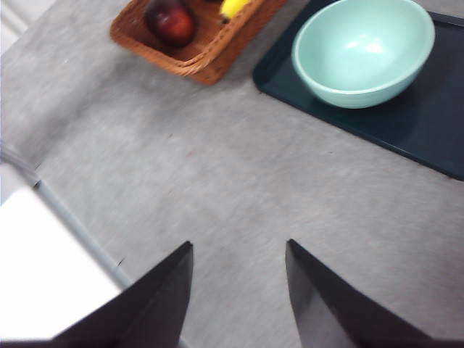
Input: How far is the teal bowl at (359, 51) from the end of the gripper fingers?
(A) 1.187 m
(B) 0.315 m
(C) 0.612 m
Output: B
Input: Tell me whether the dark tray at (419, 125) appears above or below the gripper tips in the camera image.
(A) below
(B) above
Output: B
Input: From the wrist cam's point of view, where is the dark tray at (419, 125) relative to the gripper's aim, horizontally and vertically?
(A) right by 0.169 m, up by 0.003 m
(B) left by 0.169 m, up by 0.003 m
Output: A
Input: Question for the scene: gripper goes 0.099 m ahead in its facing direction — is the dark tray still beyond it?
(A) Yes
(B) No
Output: A
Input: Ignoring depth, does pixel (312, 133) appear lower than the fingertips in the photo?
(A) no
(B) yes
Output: A
